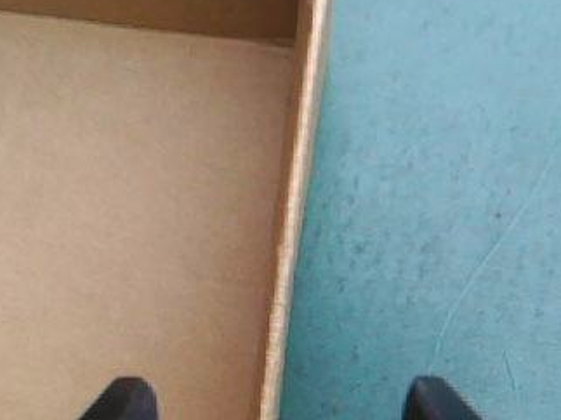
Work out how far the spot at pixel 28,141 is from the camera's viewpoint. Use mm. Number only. 322
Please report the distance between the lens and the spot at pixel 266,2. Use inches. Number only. 11.3
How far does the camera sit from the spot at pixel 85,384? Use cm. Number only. 30.7
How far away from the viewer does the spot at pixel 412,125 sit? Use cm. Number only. 31.8
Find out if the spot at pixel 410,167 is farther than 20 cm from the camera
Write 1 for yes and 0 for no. 1
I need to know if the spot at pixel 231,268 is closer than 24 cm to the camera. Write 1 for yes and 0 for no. 0
